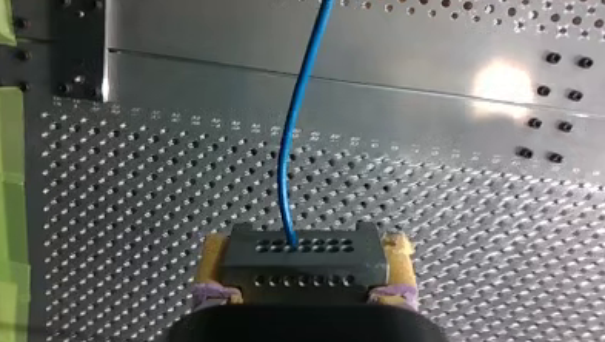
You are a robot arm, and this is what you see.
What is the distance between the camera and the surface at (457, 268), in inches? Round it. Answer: 19
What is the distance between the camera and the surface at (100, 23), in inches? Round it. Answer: 17
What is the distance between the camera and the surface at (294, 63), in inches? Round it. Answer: 17
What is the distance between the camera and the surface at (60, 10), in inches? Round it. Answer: 17
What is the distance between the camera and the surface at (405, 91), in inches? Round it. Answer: 18
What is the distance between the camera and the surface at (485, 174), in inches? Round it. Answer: 18
